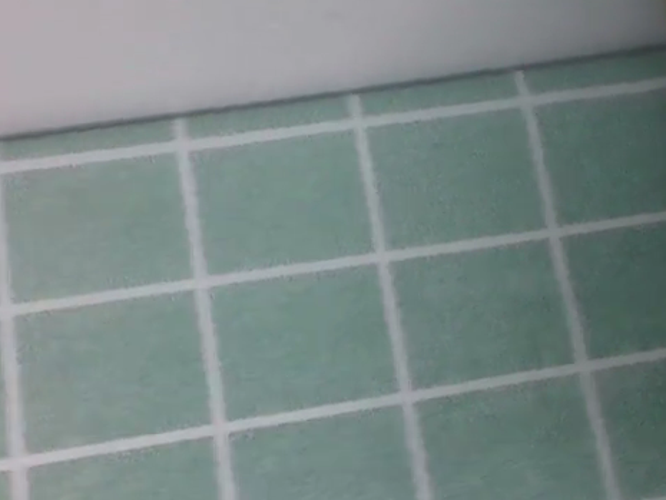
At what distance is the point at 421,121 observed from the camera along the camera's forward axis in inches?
14.58

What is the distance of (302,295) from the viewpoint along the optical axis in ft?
1.142

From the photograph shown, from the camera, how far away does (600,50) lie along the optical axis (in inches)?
14.88

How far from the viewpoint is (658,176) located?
364 millimetres

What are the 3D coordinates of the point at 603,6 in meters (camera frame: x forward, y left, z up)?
(0.357, -0.075, 0.068)

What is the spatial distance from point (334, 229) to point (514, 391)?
0.218 feet

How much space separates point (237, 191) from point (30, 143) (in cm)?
5.6

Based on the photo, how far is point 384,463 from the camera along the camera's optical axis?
32.9 cm

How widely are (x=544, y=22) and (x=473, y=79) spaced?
0.091 ft

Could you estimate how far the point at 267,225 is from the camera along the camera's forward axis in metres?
0.357

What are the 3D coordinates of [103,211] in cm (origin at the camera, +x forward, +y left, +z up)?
(35.8, 6.1, 1.0)

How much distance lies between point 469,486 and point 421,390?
0.093ft

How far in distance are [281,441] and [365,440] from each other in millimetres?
21

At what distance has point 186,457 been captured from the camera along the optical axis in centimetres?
33.0

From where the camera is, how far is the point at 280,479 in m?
0.327

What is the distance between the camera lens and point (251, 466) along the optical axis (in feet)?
1.078

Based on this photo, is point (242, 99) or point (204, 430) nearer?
point (204, 430)

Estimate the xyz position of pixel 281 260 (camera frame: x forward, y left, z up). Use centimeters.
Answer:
(35.2, 1.4, -0.3)

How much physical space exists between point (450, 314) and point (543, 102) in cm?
7.2
